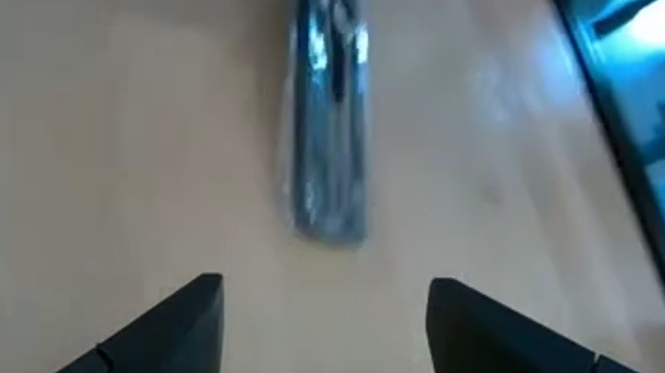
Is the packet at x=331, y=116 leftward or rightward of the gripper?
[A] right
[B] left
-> A
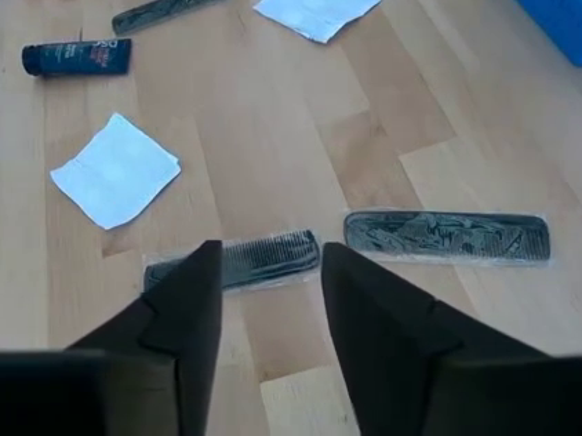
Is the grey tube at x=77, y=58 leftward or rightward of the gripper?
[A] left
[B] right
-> A
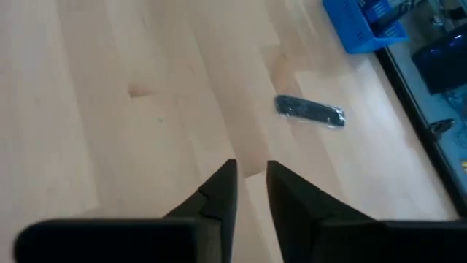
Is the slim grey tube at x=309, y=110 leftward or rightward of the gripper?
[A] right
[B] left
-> A
